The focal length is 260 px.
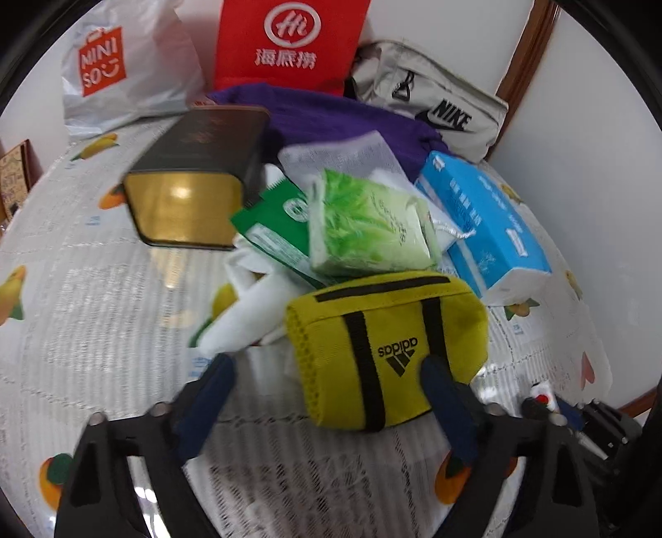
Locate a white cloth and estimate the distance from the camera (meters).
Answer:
(248,315), 0.119 meters

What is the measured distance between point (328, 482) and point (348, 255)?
0.361ft

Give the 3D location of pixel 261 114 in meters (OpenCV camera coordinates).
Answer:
(-0.053, -0.140, 0.166)

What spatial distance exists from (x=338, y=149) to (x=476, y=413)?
0.652 ft

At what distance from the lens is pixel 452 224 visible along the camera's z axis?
7.48 inches

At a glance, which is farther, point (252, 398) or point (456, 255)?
point (456, 255)

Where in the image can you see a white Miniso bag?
(120, 66)

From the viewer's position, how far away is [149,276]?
13.4 cm

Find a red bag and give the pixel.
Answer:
(290, 42)

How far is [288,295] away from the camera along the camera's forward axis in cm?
12.6

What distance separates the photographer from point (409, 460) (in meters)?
0.110

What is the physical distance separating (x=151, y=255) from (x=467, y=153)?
0.561 meters

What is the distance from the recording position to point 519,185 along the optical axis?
0.524 metres

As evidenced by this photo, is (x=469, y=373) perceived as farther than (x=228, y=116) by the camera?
No

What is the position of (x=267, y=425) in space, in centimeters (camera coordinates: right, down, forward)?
(-2.9, 6.6, 10.7)

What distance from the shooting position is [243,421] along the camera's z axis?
105mm

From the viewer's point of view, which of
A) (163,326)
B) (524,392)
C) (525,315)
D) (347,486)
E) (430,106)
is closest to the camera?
(347,486)

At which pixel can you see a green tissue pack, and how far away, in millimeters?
(368,224), 122 millimeters

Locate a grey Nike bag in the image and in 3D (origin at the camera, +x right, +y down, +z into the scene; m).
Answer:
(430, 108), at (0.185, -0.319, 0.341)

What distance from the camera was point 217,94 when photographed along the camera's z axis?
23.8 cm

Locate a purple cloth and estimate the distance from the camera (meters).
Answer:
(331,120), 0.329 meters

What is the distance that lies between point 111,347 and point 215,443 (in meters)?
0.080

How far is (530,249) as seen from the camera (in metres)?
0.160
